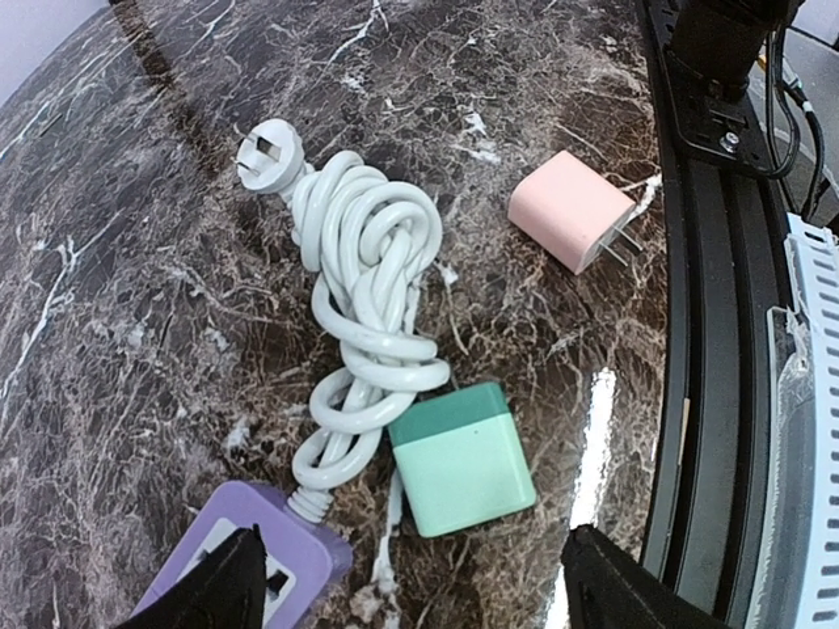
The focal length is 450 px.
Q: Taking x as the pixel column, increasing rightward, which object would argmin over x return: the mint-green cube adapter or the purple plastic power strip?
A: the purple plastic power strip
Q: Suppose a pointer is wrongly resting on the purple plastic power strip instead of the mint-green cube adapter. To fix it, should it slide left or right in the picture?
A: right
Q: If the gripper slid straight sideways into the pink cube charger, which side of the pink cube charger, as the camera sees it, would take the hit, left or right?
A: left
